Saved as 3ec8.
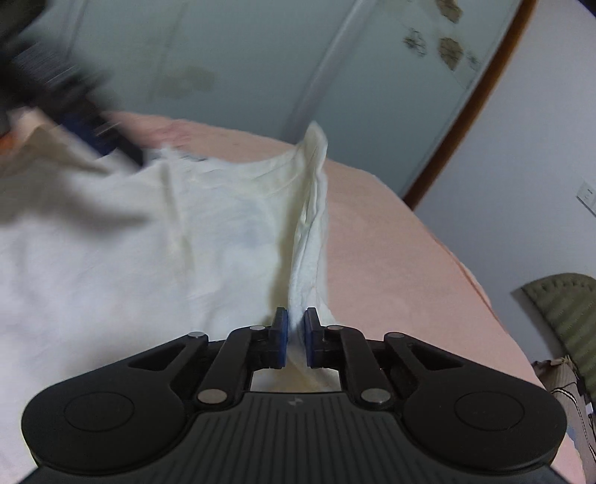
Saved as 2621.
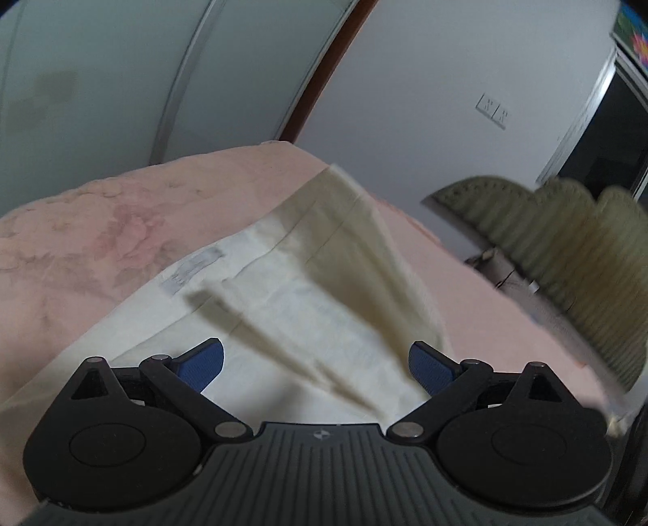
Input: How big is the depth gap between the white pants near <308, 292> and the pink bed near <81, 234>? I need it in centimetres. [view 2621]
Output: 8.8 cm
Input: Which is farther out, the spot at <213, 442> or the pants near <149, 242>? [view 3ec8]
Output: The pants near <149, 242>
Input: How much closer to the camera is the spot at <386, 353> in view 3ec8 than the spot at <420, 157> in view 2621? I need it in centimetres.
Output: 133.0 cm
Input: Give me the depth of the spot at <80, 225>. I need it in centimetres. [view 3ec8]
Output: 17.8 cm
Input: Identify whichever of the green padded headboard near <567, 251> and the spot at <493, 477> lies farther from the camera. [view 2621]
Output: The green padded headboard near <567, 251>
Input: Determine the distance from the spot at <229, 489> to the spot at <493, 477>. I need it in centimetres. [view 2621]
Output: 5.0 cm
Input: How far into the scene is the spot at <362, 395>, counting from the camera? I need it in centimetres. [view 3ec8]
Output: 5.6 cm
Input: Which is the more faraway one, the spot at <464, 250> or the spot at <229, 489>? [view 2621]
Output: The spot at <464, 250>
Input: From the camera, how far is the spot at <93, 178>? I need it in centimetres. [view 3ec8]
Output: 22.0 cm
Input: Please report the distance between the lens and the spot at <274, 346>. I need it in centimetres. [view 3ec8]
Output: 9.7 cm
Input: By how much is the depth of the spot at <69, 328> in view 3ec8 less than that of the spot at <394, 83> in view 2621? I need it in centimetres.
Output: 115.8 cm
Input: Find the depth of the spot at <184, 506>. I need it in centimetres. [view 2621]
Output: 3.7 cm
